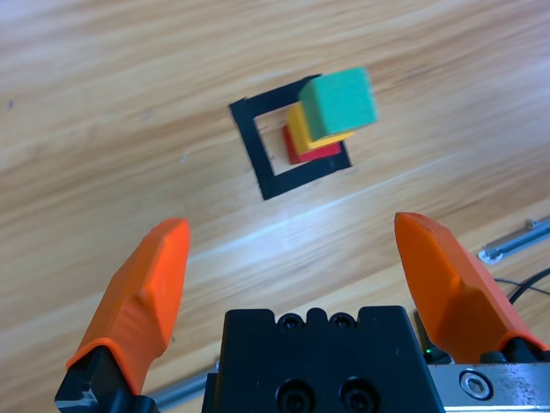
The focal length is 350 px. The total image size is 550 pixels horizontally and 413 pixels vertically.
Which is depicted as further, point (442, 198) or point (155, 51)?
point (442, 198)

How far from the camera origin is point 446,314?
0.331 feet

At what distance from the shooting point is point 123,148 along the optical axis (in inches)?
13.13

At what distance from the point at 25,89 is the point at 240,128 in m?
0.20

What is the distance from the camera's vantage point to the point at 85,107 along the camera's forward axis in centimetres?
32.6

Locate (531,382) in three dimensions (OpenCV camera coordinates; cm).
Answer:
(5.0, 3.4, 6.7)

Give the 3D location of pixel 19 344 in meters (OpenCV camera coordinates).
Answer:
(-0.244, 0.132, 0.325)

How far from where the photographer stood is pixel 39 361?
0.33 metres

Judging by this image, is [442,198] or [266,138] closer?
[266,138]

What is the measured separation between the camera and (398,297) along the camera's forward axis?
0.39 meters

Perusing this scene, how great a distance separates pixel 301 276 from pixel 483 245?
8.64 inches

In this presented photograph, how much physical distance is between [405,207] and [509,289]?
169 mm

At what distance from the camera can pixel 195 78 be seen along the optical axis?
0.34 m

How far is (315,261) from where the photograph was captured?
370 millimetres

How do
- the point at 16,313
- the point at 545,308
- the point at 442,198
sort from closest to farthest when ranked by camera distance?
the point at 16,313 → the point at 442,198 → the point at 545,308

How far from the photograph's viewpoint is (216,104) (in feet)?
1.14

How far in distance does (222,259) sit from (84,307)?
0.14m

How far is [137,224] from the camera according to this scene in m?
0.34

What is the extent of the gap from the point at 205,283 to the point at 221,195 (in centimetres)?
9.1

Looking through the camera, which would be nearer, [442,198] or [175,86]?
[175,86]

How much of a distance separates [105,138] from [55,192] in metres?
0.07

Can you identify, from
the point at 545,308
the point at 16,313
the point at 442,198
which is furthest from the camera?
the point at 545,308

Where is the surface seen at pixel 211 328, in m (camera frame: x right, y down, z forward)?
(-0.066, 0.126, 0.354)
